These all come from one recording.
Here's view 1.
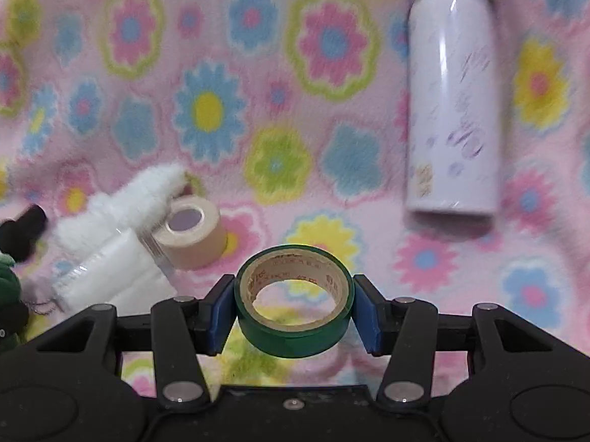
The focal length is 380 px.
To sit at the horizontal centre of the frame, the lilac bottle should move left.
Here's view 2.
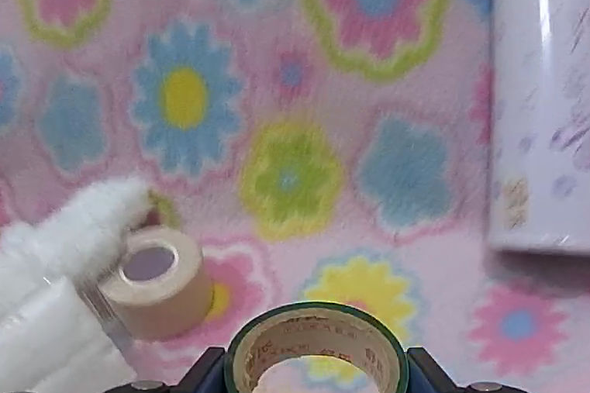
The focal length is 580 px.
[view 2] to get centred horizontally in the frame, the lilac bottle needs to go left.
